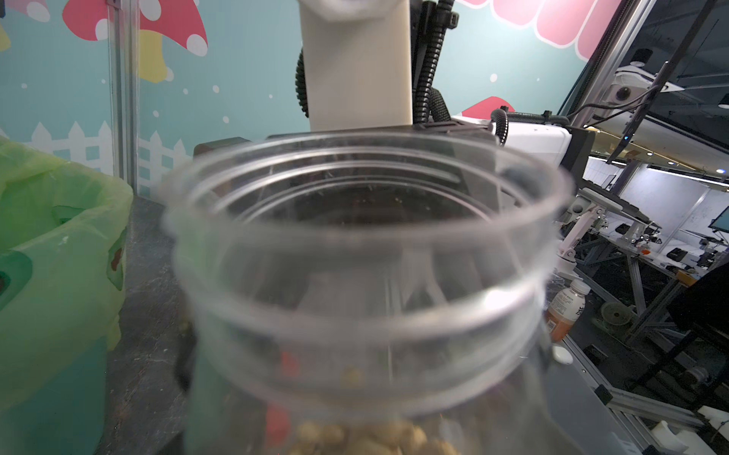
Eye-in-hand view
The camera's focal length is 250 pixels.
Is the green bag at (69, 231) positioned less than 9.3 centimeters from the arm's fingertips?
no

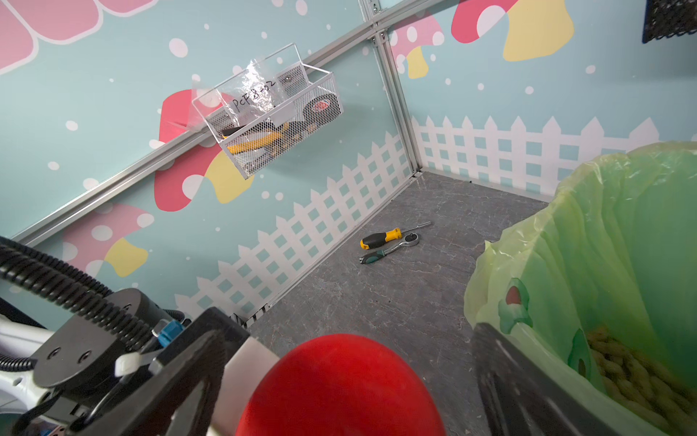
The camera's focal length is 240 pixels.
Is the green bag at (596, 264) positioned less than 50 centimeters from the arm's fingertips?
yes

